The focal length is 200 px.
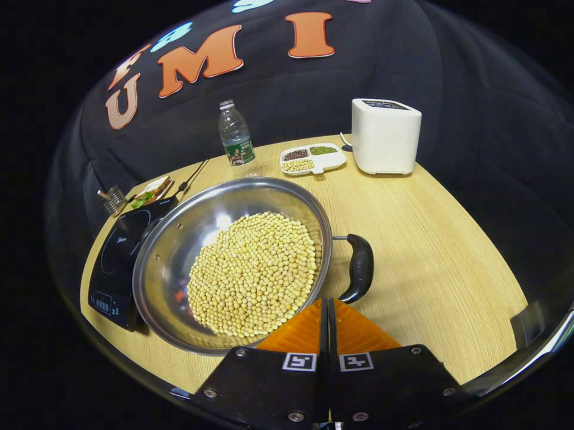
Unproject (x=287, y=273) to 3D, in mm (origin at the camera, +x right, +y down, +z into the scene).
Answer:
(-1, 76, 215)

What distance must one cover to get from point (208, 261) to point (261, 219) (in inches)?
4.30

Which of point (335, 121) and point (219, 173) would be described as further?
point (335, 121)

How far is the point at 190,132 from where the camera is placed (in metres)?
0.624

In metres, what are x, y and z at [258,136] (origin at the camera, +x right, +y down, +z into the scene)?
(-0.120, -0.334, 0.672)

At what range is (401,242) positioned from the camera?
0.741 feet

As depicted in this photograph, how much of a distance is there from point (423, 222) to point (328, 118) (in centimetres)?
57.4

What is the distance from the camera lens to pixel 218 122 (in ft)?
2.013

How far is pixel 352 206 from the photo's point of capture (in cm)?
30.5

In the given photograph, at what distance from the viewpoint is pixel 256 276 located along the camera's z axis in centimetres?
22.7

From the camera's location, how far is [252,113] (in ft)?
1.987

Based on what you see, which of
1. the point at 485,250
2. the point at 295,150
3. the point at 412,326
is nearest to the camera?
the point at 412,326

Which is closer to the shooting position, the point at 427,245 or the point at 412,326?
the point at 412,326

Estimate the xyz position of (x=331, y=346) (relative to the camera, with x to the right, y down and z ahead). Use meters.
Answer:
(0.018, 0.077, 0.075)

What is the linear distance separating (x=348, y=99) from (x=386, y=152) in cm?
43.2

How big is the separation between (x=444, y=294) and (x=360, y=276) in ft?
0.418

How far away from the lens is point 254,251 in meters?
0.254

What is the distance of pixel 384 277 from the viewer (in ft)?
0.636

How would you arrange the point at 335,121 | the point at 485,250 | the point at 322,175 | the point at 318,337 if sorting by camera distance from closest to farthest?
the point at 318,337 < the point at 485,250 < the point at 322,175 < the point at 335,121

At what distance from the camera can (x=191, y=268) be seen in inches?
10.38

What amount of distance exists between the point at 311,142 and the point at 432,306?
580 mm

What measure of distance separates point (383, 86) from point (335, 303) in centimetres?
79.5

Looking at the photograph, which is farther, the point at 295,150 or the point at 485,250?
the point at 295,150
